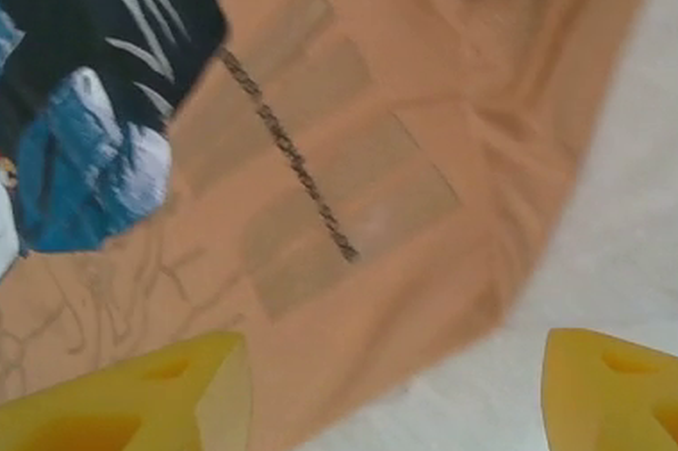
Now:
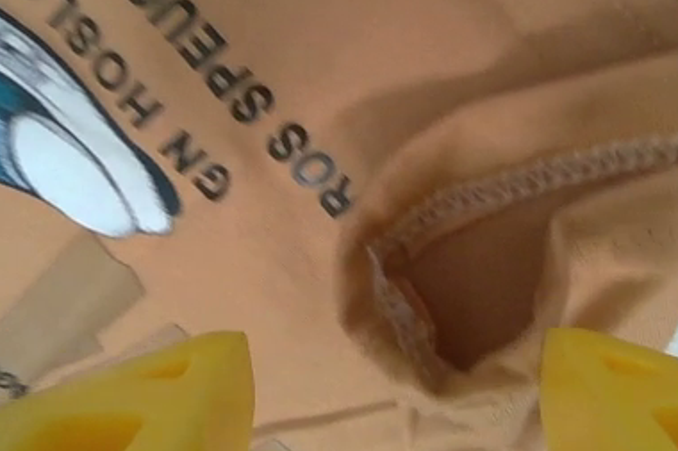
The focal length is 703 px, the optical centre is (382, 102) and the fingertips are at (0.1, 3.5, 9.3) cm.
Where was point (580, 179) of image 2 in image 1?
out of view
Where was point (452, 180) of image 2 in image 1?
out of view
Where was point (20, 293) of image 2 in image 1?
[267, 23]
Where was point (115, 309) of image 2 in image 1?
[317, 31]
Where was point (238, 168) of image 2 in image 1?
out of view
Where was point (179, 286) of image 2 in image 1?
[353, 12]
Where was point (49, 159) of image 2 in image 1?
out of view
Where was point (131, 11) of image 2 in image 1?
out of view
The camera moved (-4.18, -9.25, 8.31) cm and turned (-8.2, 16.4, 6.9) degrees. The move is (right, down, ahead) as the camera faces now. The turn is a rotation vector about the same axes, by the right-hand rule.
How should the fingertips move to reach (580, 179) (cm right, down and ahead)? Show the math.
In image 1: out of view, so can't triangulate
Depth ≈ 10.4 cm
Right of the camera = (x - centre x) · depth / focal length = (580 - 382) · 10.4 / 703 = 2.9 cm
Down from the camera = (y - centre y) · depth / focal length = (179 - 102) · 10.4 / 703 = 1.1 cm
Offset = (right, down, depth) - fingertips = (2.9, 1.1, 10.4) - (0.1, 3.5, 9.3) = (2.8, -2.4, 1.1) cm
Would the fingertips close on that exact spot? no
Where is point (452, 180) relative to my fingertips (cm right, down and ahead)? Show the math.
In image 1: out of view, so can't triangulate
Depth ≈ 10.8 cm
Right of the camera = (x - centre x) · depth / focal length = (452 - 382) · 10.8 / 703 = 1.1 cm
Down from the camera = (y - centre y) · depth / focal length = (180 - 102) · 10.8 / 703 = 1.2 cm
Offset = (right, down, depth) - fingertips = (1.1, 1.2, 10.8) - (0.1, 3.5, 9.3) = (1.0, -2.3, 1.5) cm
Would the fingertips close on that exact spot? no
